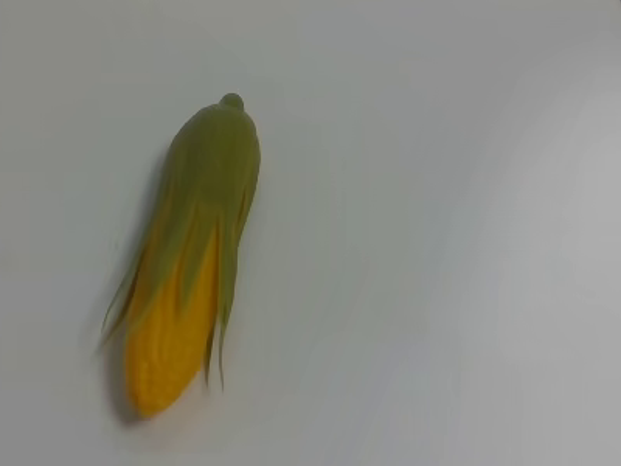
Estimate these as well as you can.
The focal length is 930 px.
Q1. From where the camera sits, does the spot at (508, 81) lie nearer than the spot at (530, 401)?
A1. No

Q2. Please report how much more distance separates the camera from the spot at (589, 316) than from the spot at (75, 429). Roughly is fine.
A2. About 0.06 m

Q3. Camera-to-spot at (537, 317) range? Roughly is fine.
A3. About 0.47 m

Q4. Which is farther away in this picture, the spot at (497, 13) or the spot at (281, 322)?
A4. The spot at (497, 13)

Q5. Determine the distance from the spot at (530, 401) to the spot at (537, 317). Roughly is fine.
A5. About 0.05 m

